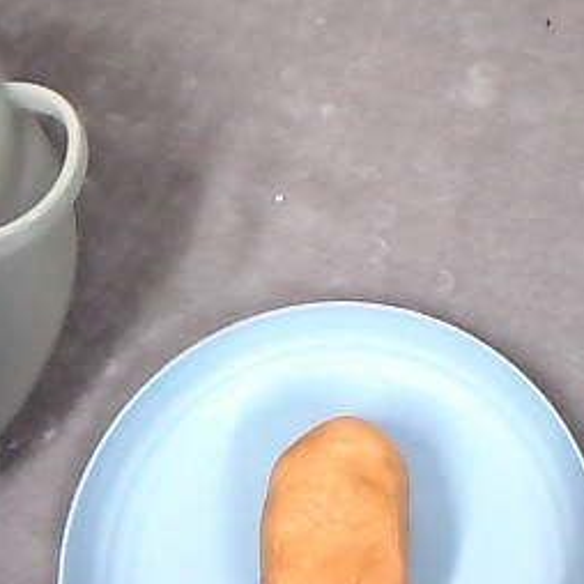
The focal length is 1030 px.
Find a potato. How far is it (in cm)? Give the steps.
Pixel: (334, 525)
Edge pixels: (260, 549), (407, 553)
Apparent size = sqrt((407 - 260)^2 + (553 - 549)^2) = 147 px
Actual size: about 5.0 cm
Distance = focal length * actual size / apparent size = 1030 * 5.0 / 147 = 35.0 cm
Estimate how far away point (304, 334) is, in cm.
42.8
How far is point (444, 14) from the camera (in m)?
0.532
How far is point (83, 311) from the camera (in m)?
0.463
